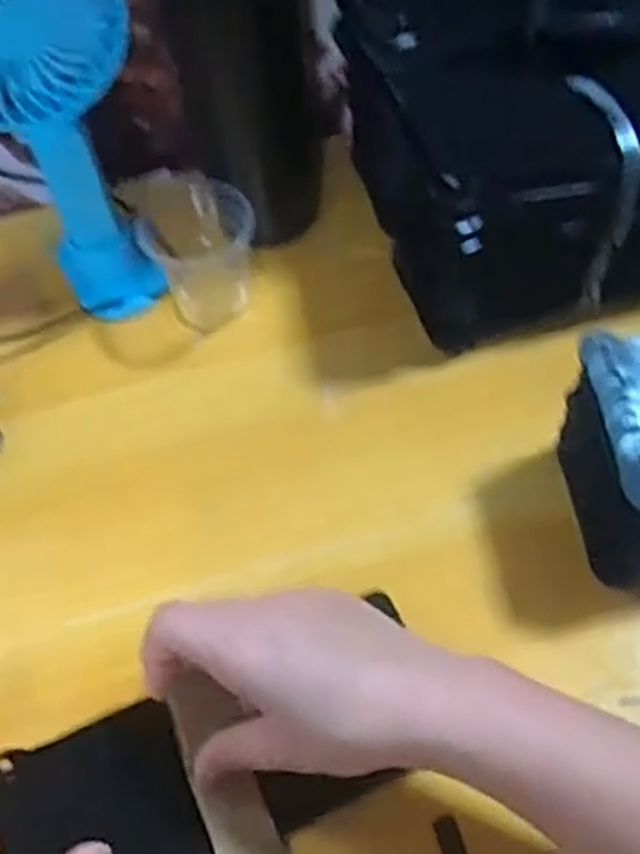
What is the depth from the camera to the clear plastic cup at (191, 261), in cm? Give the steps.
Edges: (196, 174), (196, 330)
Physical span across the view: about 9.2 cm
Span in the image = 330 - 174 = 156 px
Focal length: about 900 px
Depth = focal length * physical span / span in the image = 900 * 9.2 / 156 = 53.1 cm
